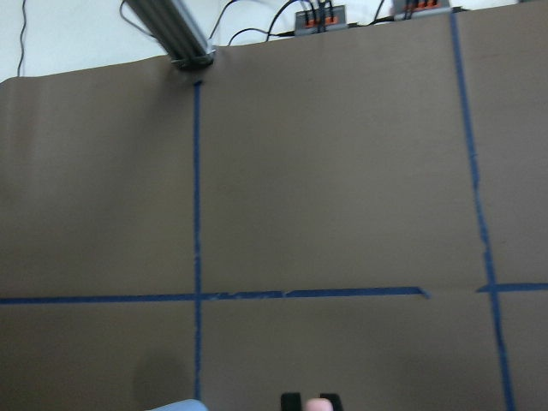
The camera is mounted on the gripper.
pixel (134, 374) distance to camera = 0.565 m.
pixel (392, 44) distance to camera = 0.595 m.
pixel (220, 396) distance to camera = 0.534 m.
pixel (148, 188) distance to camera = 0.626 m.
